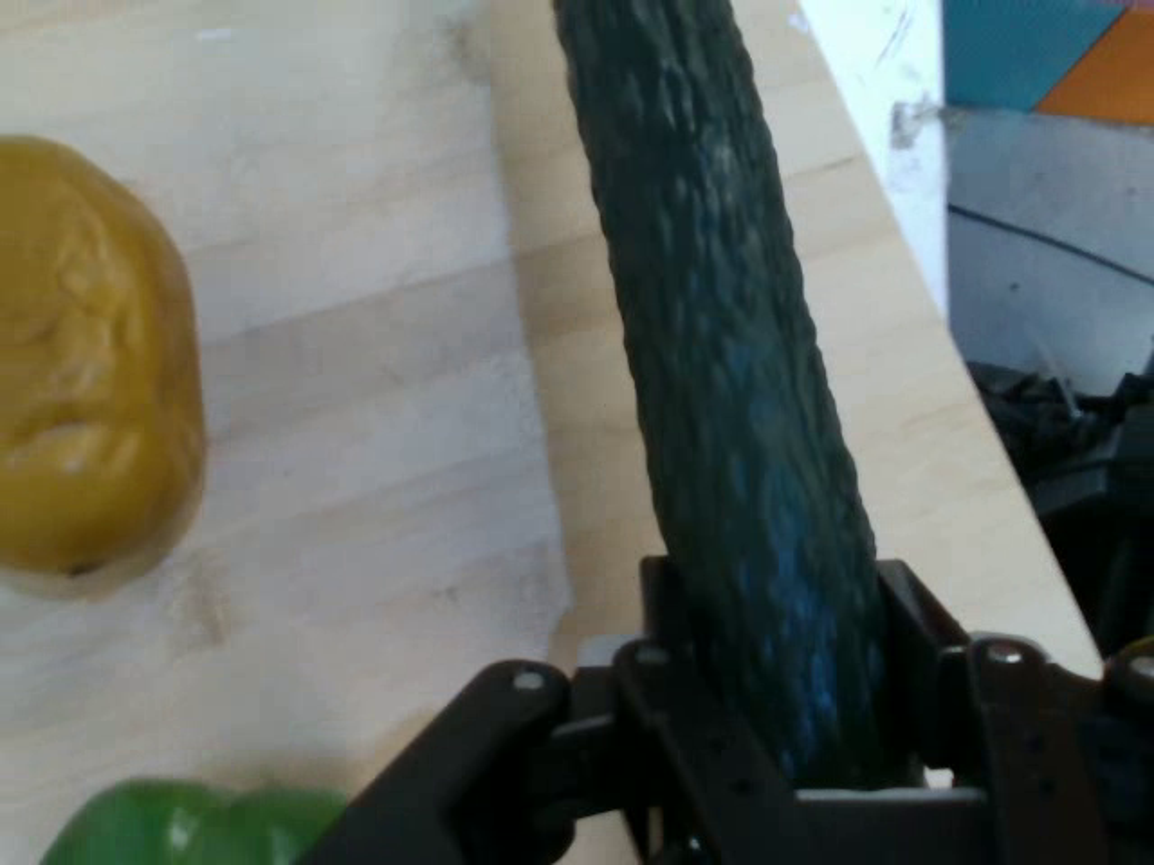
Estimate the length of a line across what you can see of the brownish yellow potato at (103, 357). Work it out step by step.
Physical size ≈ 9.2 cm
Edge pixels: (103, 172), (103, 588)
Size in pixels = 588 - 172 = 416 px
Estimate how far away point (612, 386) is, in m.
0.272
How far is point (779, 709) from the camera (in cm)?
15.4
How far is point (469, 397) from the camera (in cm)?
26.7
